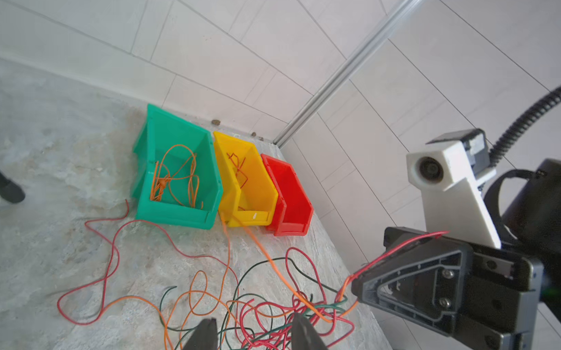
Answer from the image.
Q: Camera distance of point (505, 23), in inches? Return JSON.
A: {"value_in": 22.9}
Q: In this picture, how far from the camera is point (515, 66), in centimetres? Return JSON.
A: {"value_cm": 56.9}
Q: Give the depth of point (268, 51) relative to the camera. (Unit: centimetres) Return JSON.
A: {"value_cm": 58.1}
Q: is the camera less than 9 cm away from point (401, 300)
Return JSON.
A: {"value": false}
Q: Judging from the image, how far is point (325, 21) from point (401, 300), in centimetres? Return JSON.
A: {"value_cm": 60.2}
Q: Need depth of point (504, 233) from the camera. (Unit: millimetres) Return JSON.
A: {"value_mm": 188}
